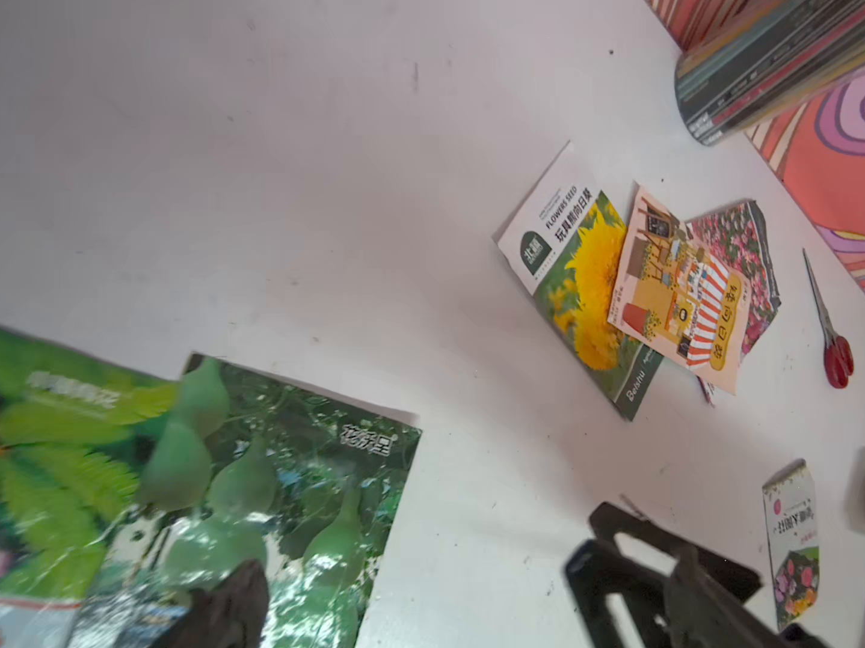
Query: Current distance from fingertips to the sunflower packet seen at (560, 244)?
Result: 0.240 meters
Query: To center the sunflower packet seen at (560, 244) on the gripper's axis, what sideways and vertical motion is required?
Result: right by 0.072 meters, up by 0.024 meters
